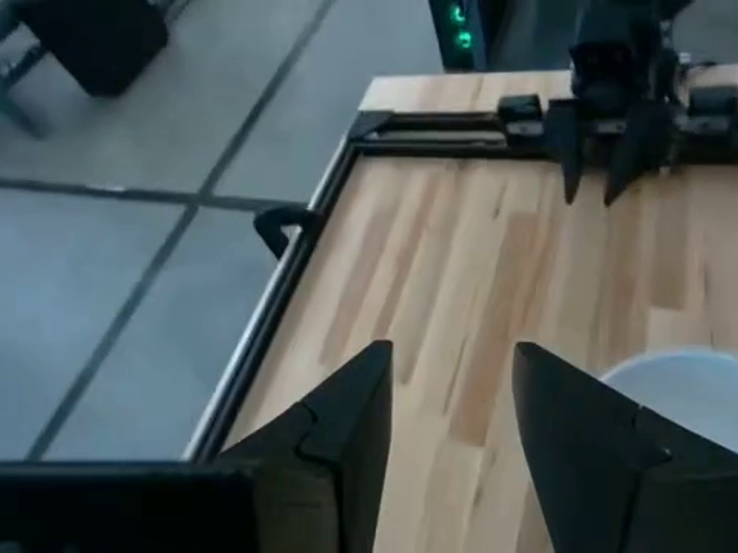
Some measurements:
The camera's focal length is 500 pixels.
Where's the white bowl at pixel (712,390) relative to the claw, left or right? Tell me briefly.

Right, as far as I can tell.

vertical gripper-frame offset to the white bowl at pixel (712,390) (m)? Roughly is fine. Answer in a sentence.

Go 0.12 m down.

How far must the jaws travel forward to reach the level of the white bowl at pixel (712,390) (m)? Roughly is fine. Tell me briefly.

Roughly 0.17 m ahead of the tips.

